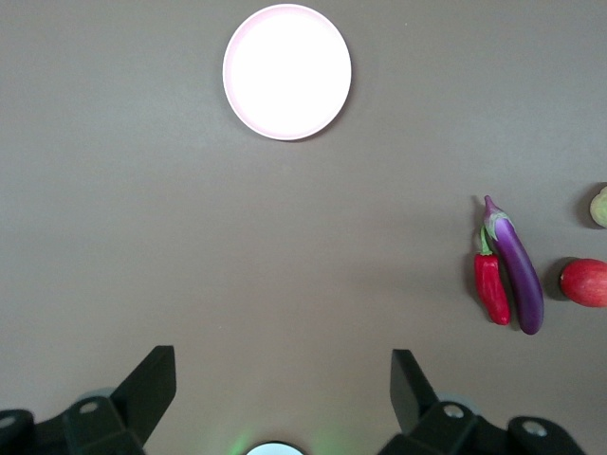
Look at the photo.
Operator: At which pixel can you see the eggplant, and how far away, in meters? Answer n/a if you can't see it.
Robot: 517,270, 0.587 m
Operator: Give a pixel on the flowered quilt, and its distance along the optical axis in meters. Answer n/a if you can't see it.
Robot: n/a
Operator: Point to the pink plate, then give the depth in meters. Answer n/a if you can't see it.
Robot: 286,71, 0.578 m
